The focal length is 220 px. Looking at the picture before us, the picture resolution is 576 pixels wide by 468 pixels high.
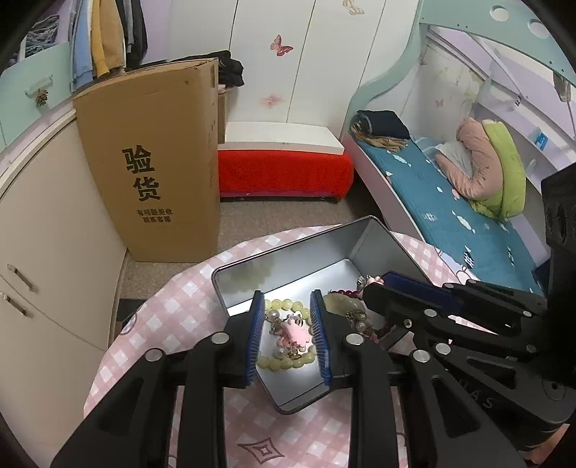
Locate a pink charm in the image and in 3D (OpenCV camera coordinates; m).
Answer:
(295,333), at (0.004, 0.073, 0.167)

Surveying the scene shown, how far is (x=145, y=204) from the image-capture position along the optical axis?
69.0 centimetres

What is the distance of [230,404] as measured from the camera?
132 millimetres

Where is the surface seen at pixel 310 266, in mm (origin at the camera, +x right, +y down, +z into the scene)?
(18, 22, 198)

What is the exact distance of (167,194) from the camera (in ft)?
2.251

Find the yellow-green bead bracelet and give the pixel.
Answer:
[284,306]

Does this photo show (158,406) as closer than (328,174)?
Yes

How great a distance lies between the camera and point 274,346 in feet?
0.546

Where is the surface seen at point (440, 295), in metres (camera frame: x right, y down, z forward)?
(0.092, 0.033, 0.111)

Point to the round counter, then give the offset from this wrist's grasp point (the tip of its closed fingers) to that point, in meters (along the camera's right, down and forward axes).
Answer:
(172, 316), offset (-0.102, 0.031, 0.037)

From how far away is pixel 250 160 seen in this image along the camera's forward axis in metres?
1.041

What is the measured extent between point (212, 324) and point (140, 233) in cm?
84.7

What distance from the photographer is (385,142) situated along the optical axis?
1.124 m

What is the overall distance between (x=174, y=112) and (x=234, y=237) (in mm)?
736

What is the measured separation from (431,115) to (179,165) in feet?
5.724

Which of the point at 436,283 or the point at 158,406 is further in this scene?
the point at 436,283

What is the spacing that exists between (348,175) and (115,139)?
1156mm

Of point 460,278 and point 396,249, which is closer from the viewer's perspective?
point 396,249

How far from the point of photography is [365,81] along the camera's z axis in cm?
107.3

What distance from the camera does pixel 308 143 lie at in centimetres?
109.0

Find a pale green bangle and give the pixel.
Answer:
[342, 302]

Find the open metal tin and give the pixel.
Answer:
[375,237]
